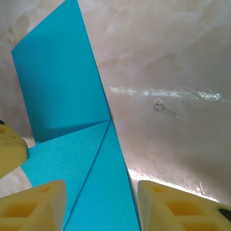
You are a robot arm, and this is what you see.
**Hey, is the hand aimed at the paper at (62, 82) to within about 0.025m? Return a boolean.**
false

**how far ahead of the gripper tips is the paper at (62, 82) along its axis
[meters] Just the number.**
0.085

